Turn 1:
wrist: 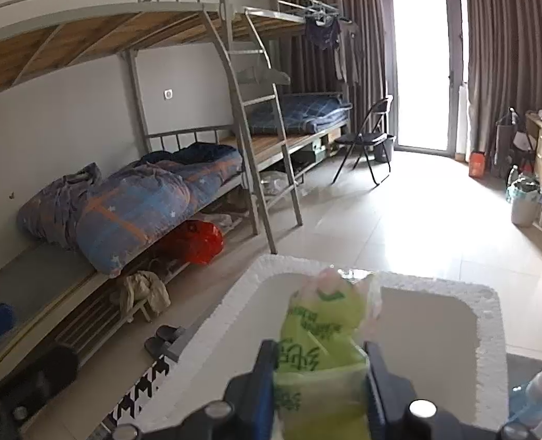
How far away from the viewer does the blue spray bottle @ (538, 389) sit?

About 0.14 metres.

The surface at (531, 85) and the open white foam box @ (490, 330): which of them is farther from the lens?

The surface at (531, 85).

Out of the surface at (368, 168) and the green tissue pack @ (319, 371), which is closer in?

The green tissue pack @ (319, 371).

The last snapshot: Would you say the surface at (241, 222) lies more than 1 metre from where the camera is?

Yes.

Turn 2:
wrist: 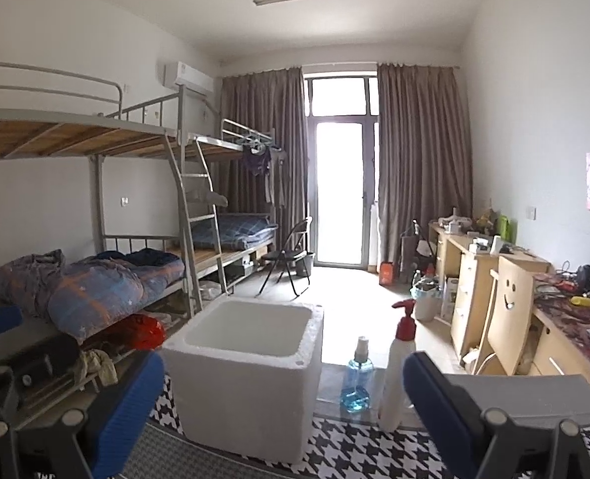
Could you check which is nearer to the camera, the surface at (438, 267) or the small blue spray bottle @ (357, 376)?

The small blue spray bottle @ (357, 376).

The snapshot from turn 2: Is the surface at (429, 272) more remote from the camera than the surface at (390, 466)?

Yes.

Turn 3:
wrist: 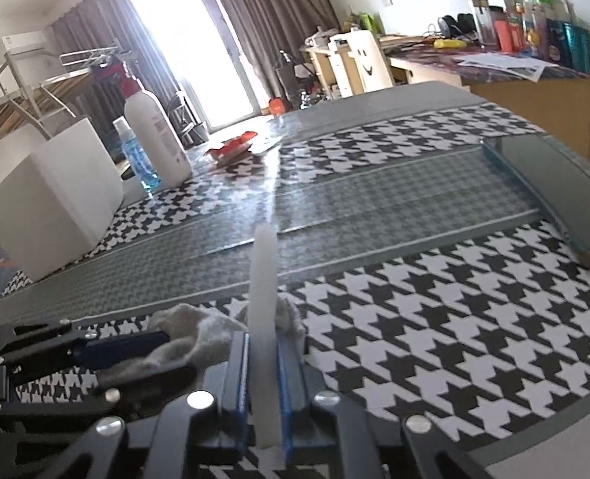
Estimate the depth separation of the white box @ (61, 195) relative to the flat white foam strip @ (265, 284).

About 0.15 metres.

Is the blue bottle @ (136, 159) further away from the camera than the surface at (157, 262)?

Yes.

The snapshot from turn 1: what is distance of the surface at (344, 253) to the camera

About 1.83 metres.

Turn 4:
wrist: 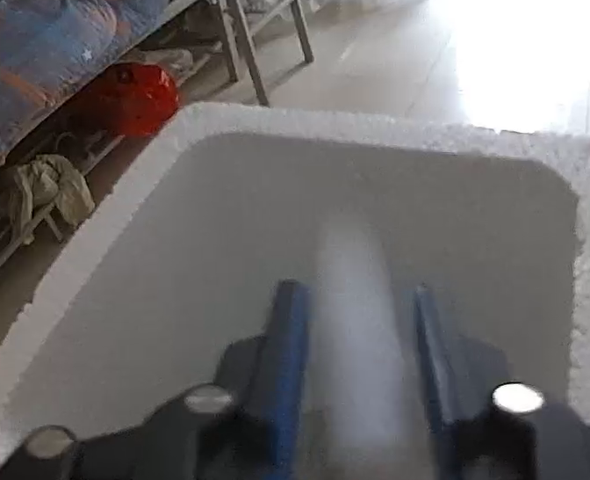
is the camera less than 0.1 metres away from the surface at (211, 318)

No.

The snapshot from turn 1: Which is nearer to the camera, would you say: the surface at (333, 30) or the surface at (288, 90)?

The surface at (333, 30).

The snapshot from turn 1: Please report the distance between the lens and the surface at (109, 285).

About 1.55 metres.

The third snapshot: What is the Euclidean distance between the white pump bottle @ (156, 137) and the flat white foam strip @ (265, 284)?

About 0.32 metres.

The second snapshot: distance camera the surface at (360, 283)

About 3.38 metres.

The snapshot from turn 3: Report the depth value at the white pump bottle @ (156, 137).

About 0.35 metres.

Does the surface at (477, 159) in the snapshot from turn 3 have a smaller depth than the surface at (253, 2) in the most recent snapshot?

Yes.

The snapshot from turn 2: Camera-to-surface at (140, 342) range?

About 1.70 metres.

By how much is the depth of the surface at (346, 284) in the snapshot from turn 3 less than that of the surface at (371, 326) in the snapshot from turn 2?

2.18 metres.

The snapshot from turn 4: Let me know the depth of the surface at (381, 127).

About 0.18 metres.

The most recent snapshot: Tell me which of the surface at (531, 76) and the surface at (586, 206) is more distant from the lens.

The surface at (531, 76).

